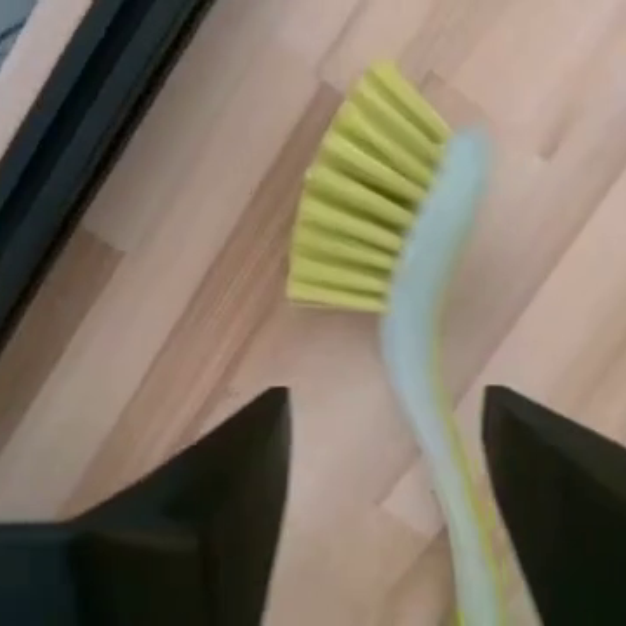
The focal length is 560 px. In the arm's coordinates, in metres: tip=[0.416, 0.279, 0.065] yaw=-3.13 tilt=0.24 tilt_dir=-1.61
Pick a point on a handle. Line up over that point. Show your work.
Handle: pixel (432, 400)
Spot straight below the gripper: (370, 352)
Error right in the image ≈ 0.021 m
Error up in the image ≈ -0.016 m
Image right, in the arm's axes = (cos(yaw), sin(yaw)) = (cos(-3.13), sin(-3.13)) = (-1.000, -0.012)
Image up, in the arm's axes = (-sin(yaw), cos(yaw)) = (0.012, -1.000)
Move = error right * image right + error up * image up = 0.021 * (-1.000, -0.012) + (-0.016) * (0.012, -1.000) = (-0.021, 0.016) m
New position = tip + move = (0.416, 0.279) + (-0.021, 0.016) = (0.395, 0.295) m
Distance to move = sqrt((-0.021)^2 + 0.016^2) = 0.026 m
Lined up before the move (within 0.02 m)? 0.026 >= 0.02, so no
